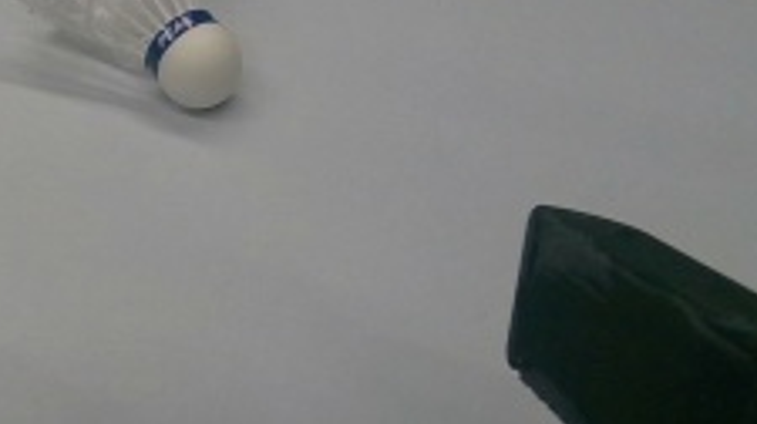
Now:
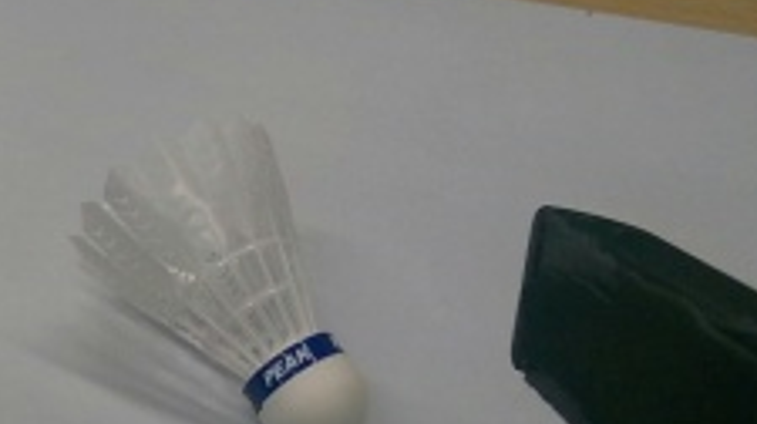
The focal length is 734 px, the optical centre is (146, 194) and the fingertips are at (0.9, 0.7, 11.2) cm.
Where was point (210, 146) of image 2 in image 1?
out of view
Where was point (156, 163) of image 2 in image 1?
out of view
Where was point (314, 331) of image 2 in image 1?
[196, 7]
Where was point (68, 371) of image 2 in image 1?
[8, 83]
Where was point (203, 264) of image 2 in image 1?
out of view
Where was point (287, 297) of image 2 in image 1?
out of view
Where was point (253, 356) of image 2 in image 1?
[149, 31]
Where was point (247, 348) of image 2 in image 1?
[145, 26]
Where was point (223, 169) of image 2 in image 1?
out of view
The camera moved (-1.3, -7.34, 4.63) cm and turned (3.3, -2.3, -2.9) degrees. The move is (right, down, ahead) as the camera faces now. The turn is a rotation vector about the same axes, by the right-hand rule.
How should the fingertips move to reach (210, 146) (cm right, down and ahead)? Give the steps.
Match in image 1: out of view, so can't triangulate
Depth by eye ≈ 18.2 cm
Right of the camera = (x − centre x) × depth ÷ focal length = (210 − 146) × 18.2 ÷ 734 = 1.6 cm
Down from the camera = (y − centre y) × depth ÷ focal length = (146 − 194) × 18.2 ÷ 734 = -1.2 cm
Offset = (right, down, depth) − fingertips = (1.6, -1.2, 18.2) − (0.9, 0.7, 11.2) = (0.7, -1.9, 7.0) cm
Would closing now pinch that exact spot? no
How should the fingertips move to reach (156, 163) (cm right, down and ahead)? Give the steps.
Match in image 1: out of view, so can't triangulate
Depth by eye ≈ 18.1 cm
Right of the camera = (x − centre x) × depth ÷ focal length = (156 − 146) × 18.1 ÷ 734 = 0.2 cm
Down from the camera = (y − centre y) × depth ÷ focal length = (163 − 194) × 18.1 ÷ 734 = -0.8 cm
Offset = (right, down, depth) − fingertips = (0.2, -0.8, 18.1) − (0.9, 0.7, 11.2) = (-0.7, -1.5, 6.9) cm
Would closing now pinch that exact spot? no
